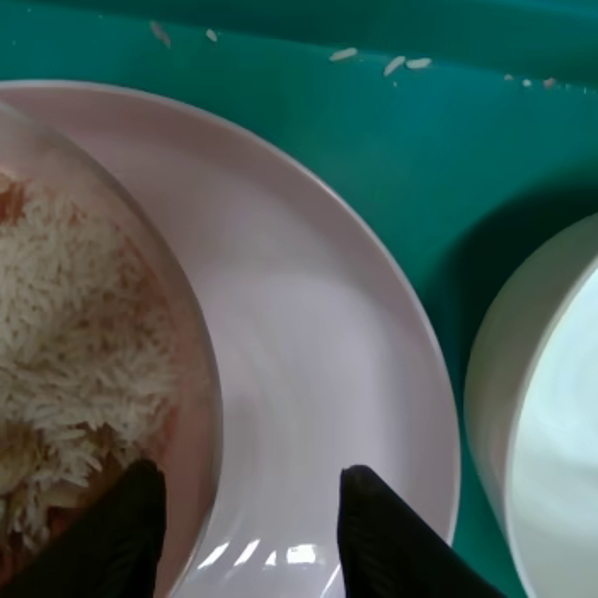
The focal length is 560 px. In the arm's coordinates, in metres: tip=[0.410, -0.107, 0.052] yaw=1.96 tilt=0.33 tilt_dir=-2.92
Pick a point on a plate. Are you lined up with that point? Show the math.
Plate: pixel (338, 392)
Going straight down, the gripper lands at: (238, 391)
Gap right in the image ~ 0.027 m
Gap up in the image ~ 0.000 m
Image right, in the arm's axes = (cos(yaw), sin(yaw)) = (cos(1.96), sin(1.96)) = (-0.379, 0.925)
Image up, in the arm's axes = (-sin(yaw), cos(yaw)) = (-0.925, -0.379)
Move = gap right * image right + gap up * image up = 0.027 * (-0.379, 0.925) + 0.000 * (-0.925, -0.379) = (-0.010, 0.025) m
Target = tip + move = (0.410, -0.107) + (-0.010, 0.025) = (0.400, -0.082) m
Length of the move = sqrt((-0.010)**2 + 0.025**2) = 0.027 m
Lined up (within 0.02 m)? 0.027 >= 0.02, so no
